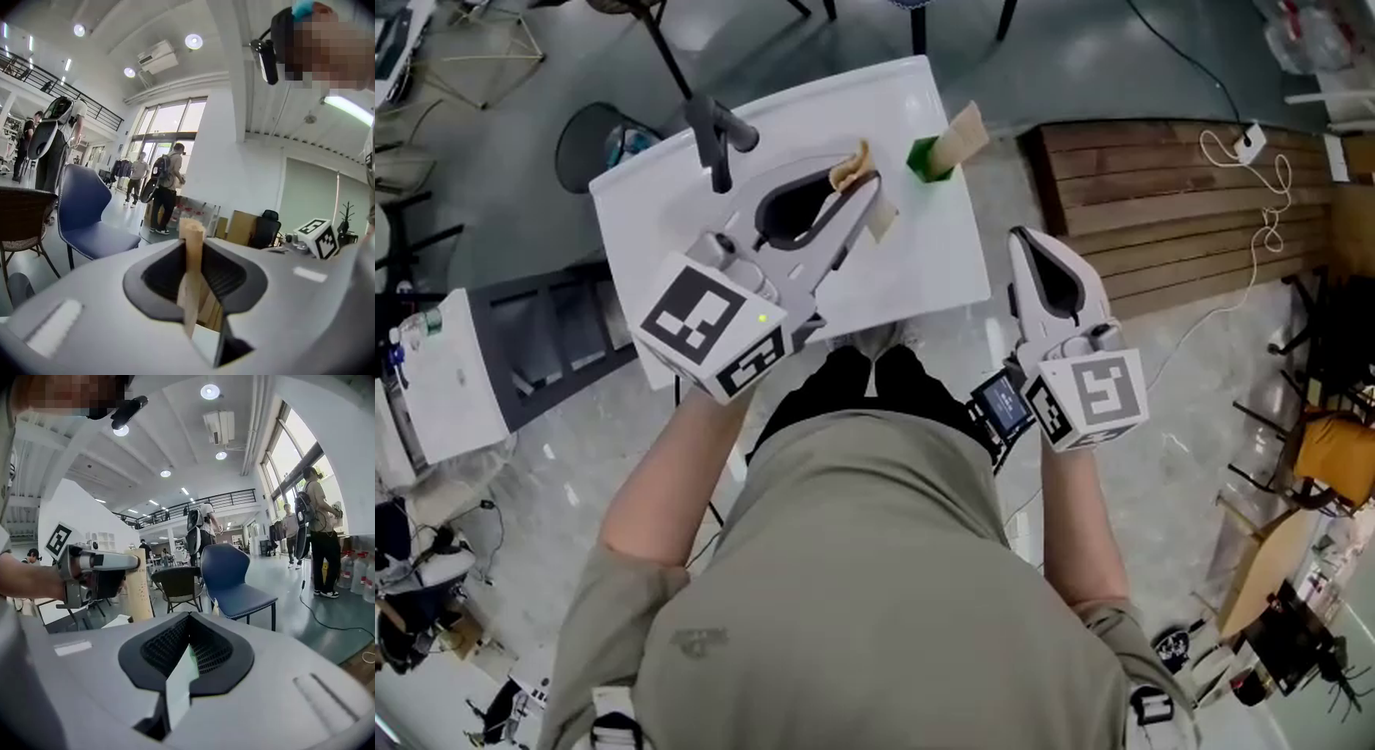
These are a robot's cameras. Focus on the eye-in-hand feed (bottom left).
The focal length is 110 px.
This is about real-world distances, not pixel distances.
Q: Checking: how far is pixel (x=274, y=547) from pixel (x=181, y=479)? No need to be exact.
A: 6.0 m.
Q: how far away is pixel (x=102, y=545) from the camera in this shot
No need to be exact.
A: 3.1 m.
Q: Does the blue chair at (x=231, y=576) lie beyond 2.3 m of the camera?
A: No.
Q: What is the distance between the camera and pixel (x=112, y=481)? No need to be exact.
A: 4.6 m.
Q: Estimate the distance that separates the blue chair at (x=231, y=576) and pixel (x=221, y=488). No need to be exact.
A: 6.0 m.
